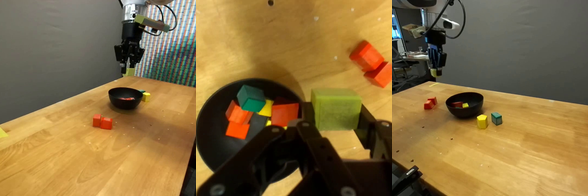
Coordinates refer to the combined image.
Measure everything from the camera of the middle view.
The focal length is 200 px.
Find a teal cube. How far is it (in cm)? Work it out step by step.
Pixel: (251, 99)
Endpoints: (236, 95), (265, 102)
Size in pixels = sqrt((265 - 236)**2 + (102 - 95)**2) = 30 px
Real size ~ 4.5 cm
Distance from the camera = focal length * real size / size in pixels = 200 * 4.5 / 30 = 30.0 cm
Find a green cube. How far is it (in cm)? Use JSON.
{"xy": [336, 108], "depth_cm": 15.1}
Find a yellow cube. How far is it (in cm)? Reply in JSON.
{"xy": [265, 108], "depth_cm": 31.3}
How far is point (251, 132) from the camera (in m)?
0.35
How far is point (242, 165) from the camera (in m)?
0.09
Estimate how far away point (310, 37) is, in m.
0.33
